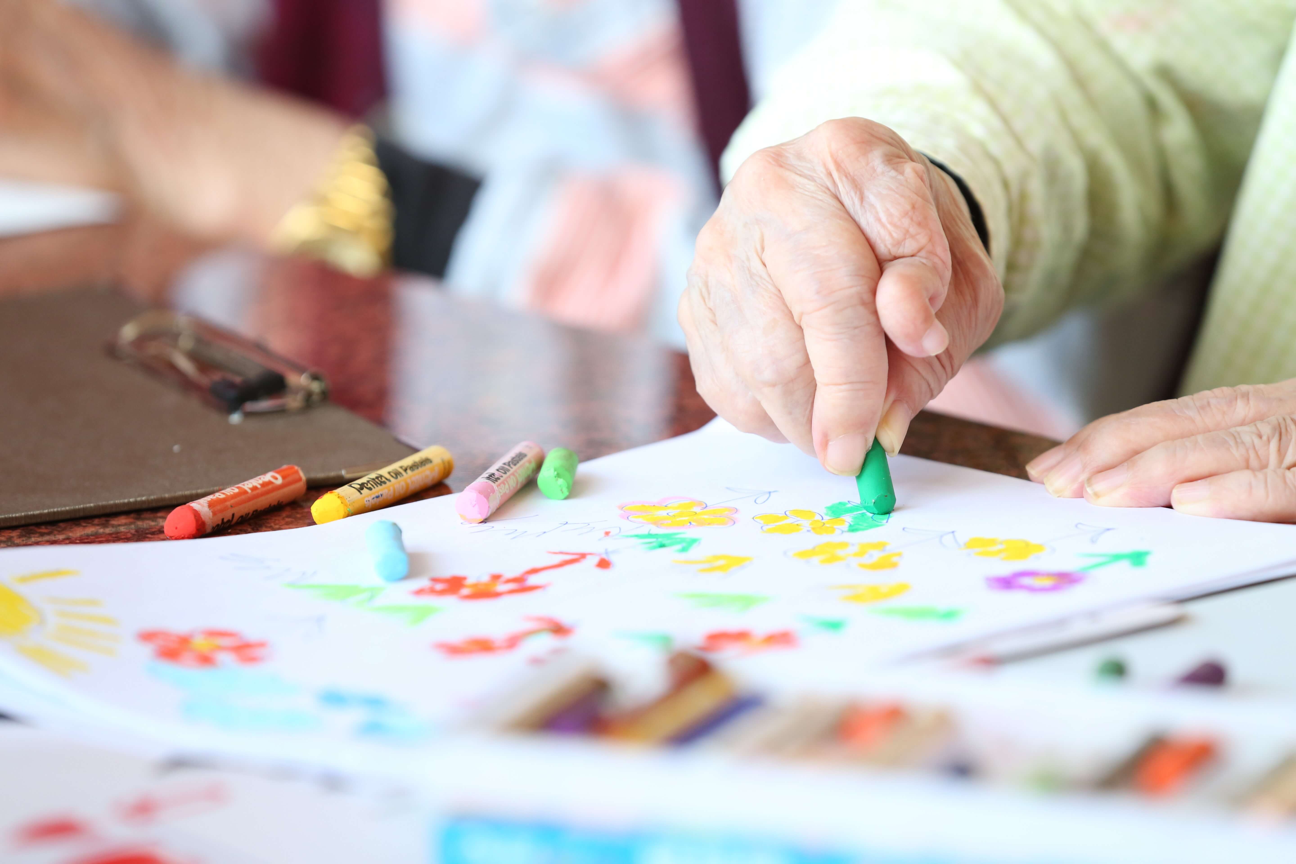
Compute the depth of the orange oil pastel crayon at pixel column 235, row 503 in camera coordinates. A rough figure will do. 0.58 m, roughly.
Compare the depth of the clipboard metal clip at pixel column 217, row 364 and the pink oil pastel crayon at pixel column 500, row 482. Which is farther? Probably the clipboard metal clip.
Let me check the distance from the clipboard metal clip at pixel column 217, row 364 to the orange oil pastel crayon at pixel column 235, row 503. A rough figure will do. The distance is about 0.16 m.
